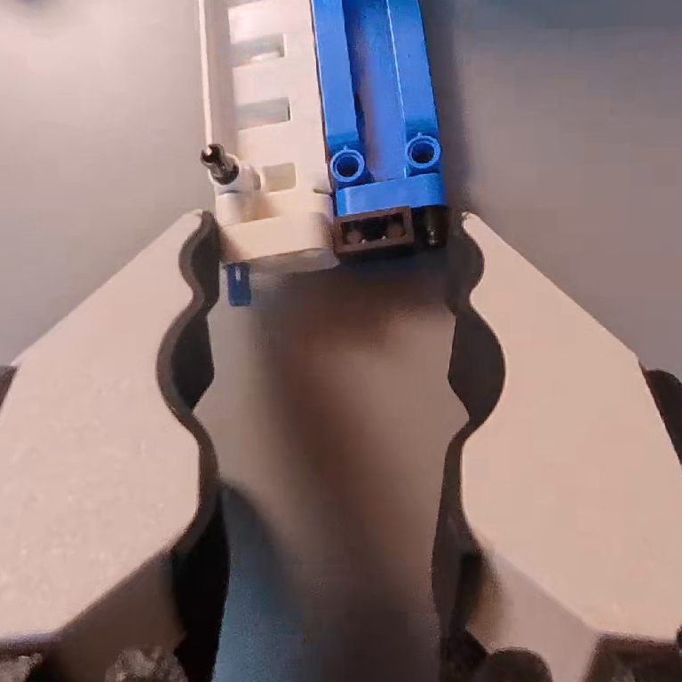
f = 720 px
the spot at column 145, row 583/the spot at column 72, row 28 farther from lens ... The spot at column 72, row 28
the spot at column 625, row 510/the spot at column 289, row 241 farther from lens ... The spot at column 289, row 241
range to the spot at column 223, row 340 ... 158 mm
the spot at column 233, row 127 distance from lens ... 157 mm
